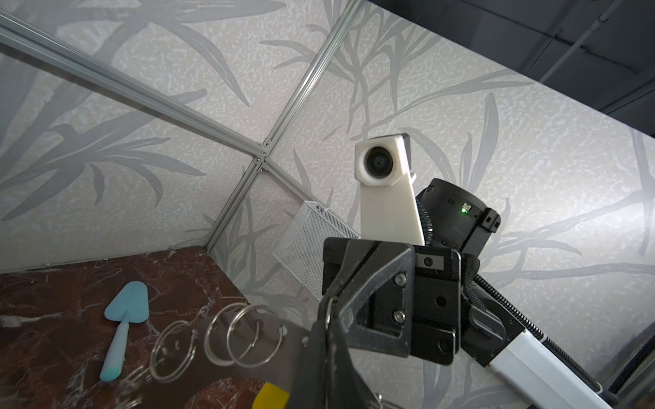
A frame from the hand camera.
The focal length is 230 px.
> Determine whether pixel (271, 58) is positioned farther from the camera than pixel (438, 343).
yep
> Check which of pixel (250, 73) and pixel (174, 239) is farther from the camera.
pixel (174, 239)
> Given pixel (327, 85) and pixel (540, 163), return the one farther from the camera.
pixel (327, 85)
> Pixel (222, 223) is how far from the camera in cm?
82.9 cm
